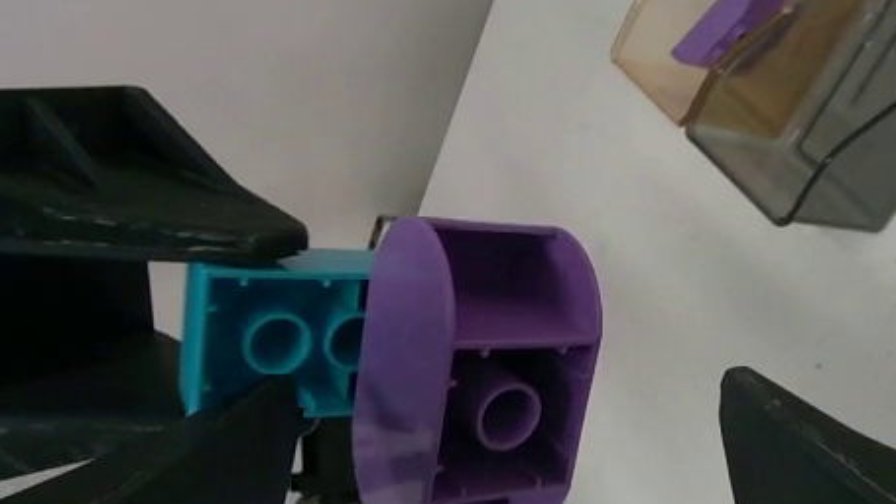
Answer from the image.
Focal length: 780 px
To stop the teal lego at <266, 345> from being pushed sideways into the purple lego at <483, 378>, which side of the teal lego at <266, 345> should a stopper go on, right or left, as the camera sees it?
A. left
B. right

B

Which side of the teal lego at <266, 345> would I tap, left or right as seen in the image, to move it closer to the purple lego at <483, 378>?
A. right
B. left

B

